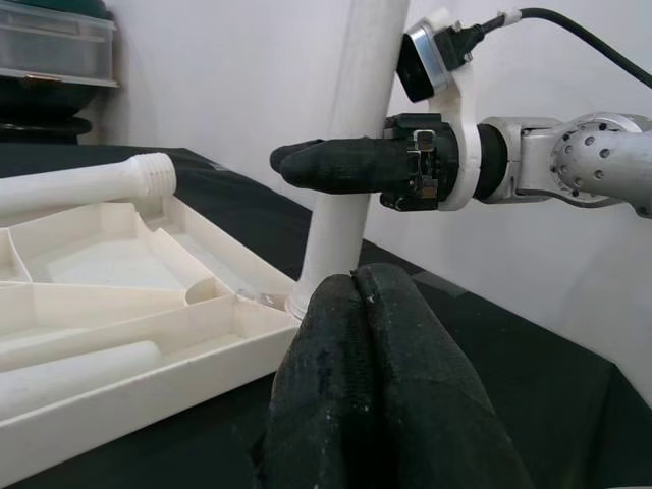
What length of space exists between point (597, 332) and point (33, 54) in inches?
46.42

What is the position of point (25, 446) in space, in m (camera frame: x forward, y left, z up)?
(0.187, 0.138, -0.091)

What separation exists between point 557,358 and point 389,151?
293mm

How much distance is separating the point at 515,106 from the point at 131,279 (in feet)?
1.30

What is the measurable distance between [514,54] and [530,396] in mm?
315

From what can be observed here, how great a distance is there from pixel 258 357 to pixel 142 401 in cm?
7.3

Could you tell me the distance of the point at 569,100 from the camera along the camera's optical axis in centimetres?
37.9

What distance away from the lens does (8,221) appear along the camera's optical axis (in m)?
0.38

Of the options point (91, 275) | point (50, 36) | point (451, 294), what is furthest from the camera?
point (50, 36)

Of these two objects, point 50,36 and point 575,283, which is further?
point 50,36

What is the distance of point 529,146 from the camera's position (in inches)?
10.31

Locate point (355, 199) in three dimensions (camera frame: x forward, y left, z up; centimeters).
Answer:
(26.8, -1.4, 2.8)

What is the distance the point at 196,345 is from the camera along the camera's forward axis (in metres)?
0.30

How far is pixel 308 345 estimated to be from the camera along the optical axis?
2.66 inches

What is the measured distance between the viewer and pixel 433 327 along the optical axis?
7.1 centimetres

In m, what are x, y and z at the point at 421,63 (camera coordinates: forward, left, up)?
(0.240, -0.051, 0.103)

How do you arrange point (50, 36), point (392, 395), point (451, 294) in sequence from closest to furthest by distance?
1. point (392, 395)
2. point (451, 294)
3. point (50, 36)

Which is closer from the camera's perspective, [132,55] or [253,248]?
[253,248]

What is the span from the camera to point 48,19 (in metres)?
0.92

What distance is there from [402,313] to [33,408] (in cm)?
21.7

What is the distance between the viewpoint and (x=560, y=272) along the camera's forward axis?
416 mm

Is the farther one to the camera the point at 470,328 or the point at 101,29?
the point at 101,29

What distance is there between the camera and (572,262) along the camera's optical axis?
1.340 ft
